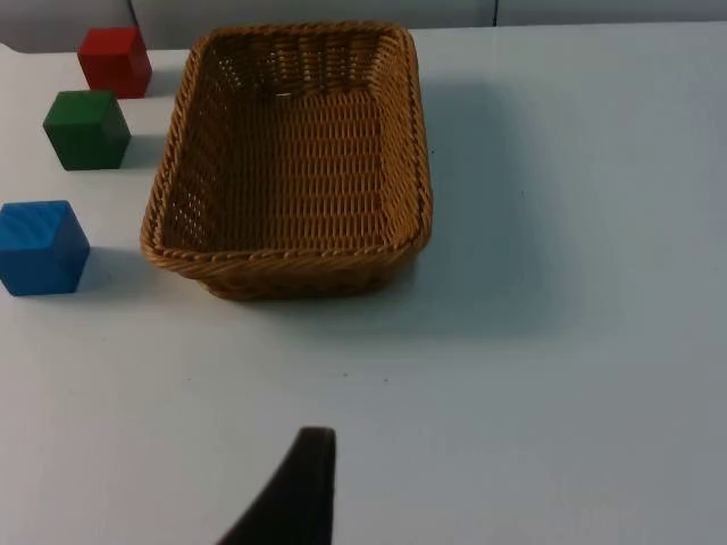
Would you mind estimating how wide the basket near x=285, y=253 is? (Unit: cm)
19.9
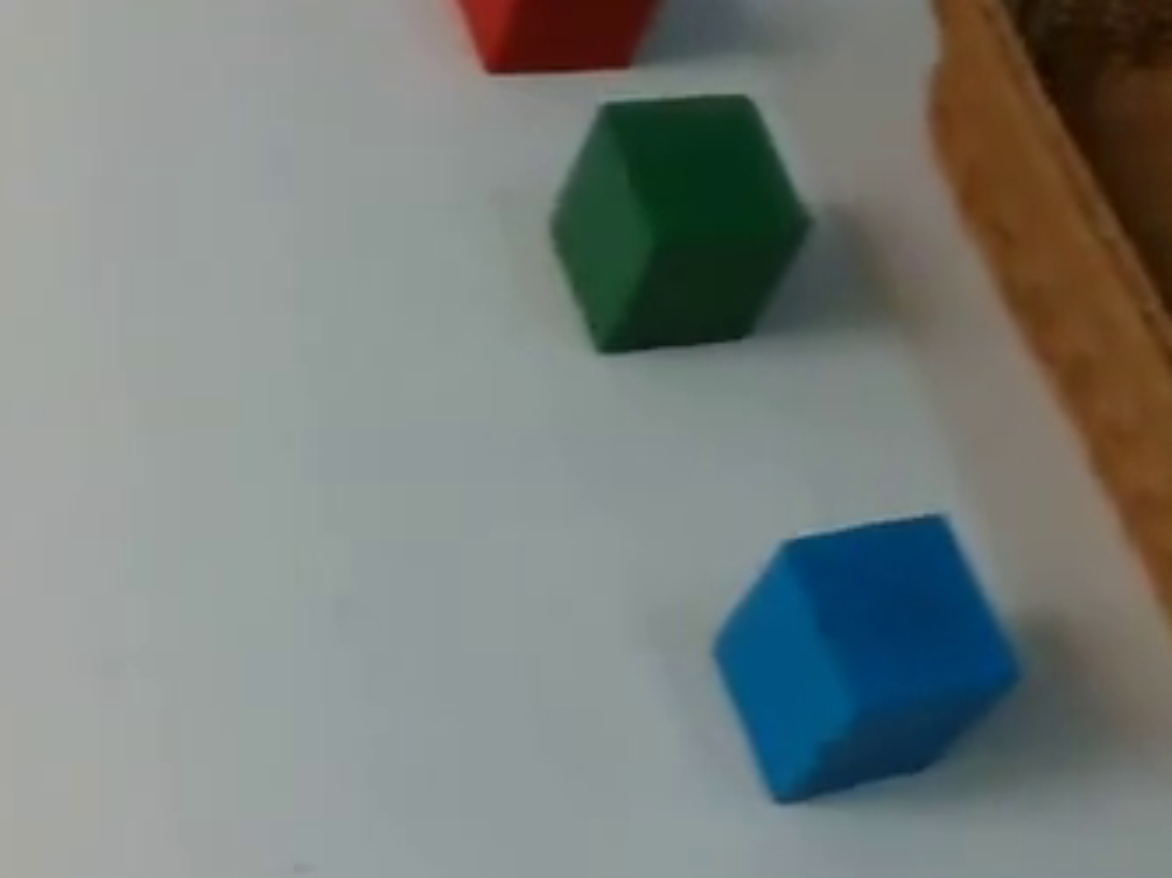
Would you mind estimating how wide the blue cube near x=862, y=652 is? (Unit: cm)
7.1
